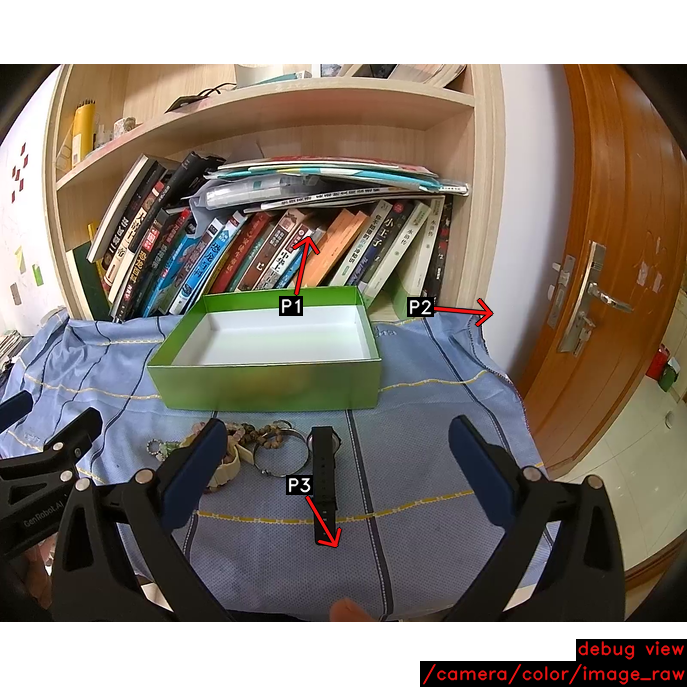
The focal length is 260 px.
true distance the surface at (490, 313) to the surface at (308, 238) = 36.8 cm
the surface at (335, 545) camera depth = 17.4 cm
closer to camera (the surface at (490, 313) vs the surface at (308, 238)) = the surface at (308, 238)
